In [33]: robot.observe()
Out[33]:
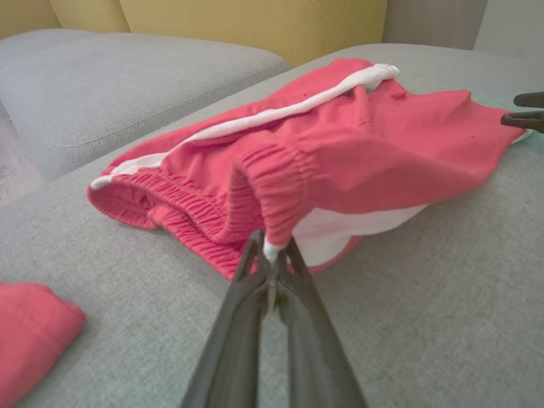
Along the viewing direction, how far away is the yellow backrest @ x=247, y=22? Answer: 77 cm
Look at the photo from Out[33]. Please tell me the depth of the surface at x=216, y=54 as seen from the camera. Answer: 65 cm
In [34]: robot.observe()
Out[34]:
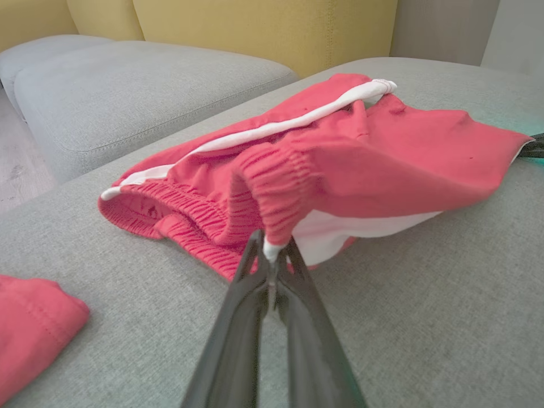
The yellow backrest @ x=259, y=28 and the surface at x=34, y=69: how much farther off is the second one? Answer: 18 cm
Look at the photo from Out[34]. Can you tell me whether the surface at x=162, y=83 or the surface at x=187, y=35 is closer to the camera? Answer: The surface at x=162, y=83
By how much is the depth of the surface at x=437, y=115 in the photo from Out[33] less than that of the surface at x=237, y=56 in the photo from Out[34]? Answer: 51 cm
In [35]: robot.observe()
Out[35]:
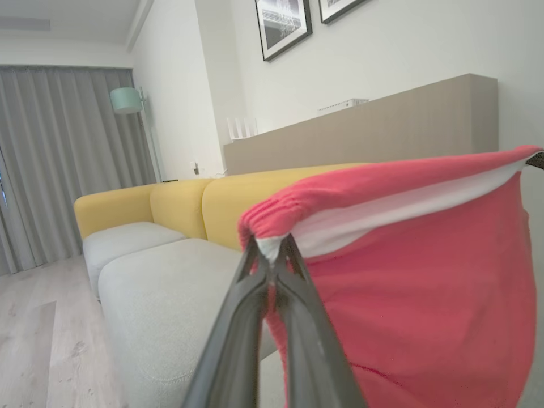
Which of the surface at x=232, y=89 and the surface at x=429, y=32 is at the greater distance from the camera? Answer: The surface at x=232, y=89
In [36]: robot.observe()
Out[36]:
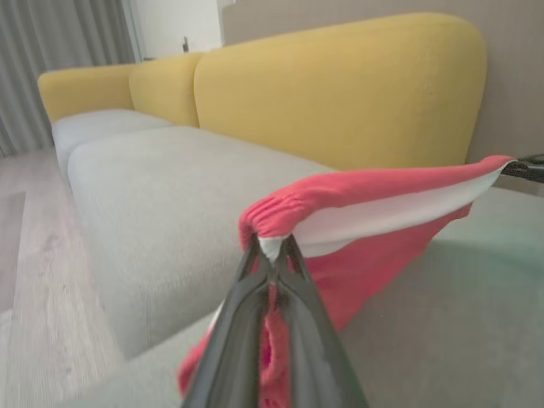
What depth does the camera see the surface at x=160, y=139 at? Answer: 101 cm
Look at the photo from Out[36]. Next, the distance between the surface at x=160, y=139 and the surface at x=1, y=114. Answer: 253 cm
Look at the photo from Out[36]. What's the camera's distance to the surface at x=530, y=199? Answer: 46 cm
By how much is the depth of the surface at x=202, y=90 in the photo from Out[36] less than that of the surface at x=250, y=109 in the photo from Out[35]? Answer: 76 cm
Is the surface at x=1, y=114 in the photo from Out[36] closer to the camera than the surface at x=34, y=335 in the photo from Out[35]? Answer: No
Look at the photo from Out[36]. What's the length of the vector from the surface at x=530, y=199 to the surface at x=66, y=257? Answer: 134 cm
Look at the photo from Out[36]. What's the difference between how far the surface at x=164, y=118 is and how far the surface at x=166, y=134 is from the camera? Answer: 63 cm
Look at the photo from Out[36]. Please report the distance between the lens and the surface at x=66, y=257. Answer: 100 cm
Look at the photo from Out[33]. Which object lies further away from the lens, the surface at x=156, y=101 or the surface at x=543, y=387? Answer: The surface at x=156, y=101
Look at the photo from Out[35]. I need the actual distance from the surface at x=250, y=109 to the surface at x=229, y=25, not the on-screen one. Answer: 59 cm
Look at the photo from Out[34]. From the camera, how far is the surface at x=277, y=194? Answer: 9 cm
